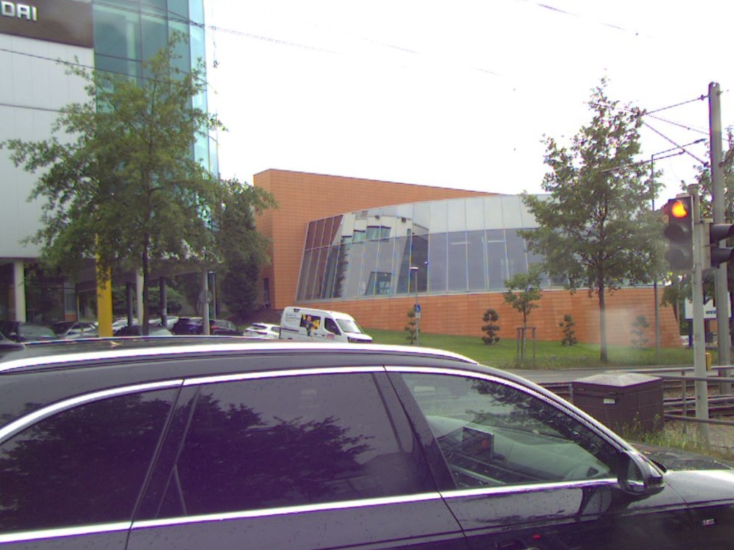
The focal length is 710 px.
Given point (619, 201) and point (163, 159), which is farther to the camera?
point (619, 201)

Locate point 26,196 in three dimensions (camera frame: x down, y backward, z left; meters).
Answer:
(-3.41, -31.91, 15.56)

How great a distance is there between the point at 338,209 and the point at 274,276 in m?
8.14

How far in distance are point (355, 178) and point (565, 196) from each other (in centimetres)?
3274

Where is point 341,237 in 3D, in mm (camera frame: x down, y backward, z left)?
(-2968, -60605, 2272)

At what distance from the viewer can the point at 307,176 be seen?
217 feet

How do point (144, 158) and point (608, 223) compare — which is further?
point (608, 223)

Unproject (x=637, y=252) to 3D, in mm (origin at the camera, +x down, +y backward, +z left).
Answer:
(-1054, -36331, -13511)

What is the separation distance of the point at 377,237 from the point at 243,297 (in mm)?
12689

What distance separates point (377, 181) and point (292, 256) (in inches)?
502

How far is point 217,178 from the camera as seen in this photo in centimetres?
2522

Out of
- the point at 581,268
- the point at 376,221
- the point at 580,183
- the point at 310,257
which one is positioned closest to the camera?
the point at 580,183

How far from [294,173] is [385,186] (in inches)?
434

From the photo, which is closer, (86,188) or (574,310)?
(86,188)

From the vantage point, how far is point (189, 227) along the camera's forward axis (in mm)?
22618

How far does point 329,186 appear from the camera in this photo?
222ft

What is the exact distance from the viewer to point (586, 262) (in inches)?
1576

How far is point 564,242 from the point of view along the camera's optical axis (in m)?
36.4

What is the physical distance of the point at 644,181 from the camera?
37.2 m

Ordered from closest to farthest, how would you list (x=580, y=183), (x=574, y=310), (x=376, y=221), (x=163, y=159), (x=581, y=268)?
(x=163, y=159)
(x=580, y=183)
(x=581, y=268)
(x=574, y=310)
(x=376, y=221)

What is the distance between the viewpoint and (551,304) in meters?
53.5

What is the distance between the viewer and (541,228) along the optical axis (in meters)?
36.5

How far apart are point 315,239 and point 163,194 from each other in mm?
43947
